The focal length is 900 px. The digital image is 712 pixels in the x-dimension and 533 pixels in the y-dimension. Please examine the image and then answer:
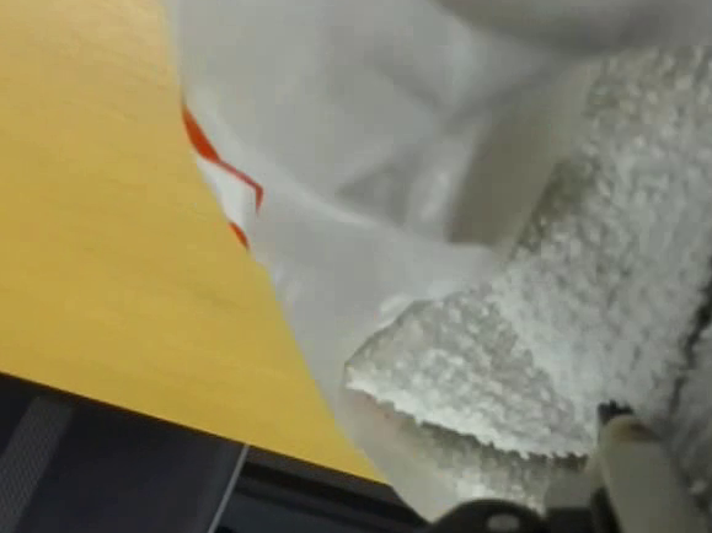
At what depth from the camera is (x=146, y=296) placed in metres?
0.58

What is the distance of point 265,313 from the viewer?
567mm

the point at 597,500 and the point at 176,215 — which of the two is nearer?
the point at 597,500

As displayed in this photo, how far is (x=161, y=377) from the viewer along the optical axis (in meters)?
0.63

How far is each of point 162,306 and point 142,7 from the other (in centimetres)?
19.9

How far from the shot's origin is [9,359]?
2.127 ft

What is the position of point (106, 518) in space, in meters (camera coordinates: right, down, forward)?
(-0.172, 0.179, 0.662)

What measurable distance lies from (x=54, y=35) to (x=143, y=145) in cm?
6.5

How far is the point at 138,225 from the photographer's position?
1.759ft

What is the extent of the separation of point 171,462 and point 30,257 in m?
0.18

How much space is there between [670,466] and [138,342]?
20.52 inches

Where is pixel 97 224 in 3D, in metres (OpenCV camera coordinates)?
(-0.141, -0.022, 0.543)

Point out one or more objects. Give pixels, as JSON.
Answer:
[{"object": "grey-white fluffy cloth", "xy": [636, 306]}]

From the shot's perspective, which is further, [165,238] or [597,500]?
[165,238]

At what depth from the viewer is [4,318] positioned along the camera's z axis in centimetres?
61.8

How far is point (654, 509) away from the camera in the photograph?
0.11 metres

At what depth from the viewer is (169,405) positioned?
65.0 cm
